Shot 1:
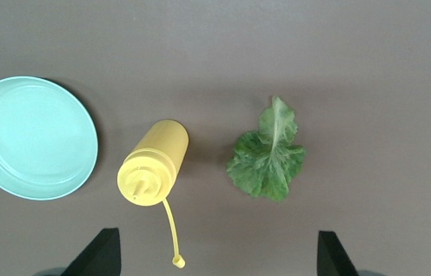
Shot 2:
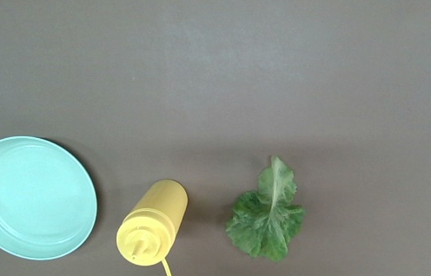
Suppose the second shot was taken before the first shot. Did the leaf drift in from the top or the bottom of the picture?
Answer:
the bottom
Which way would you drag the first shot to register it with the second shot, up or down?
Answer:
down
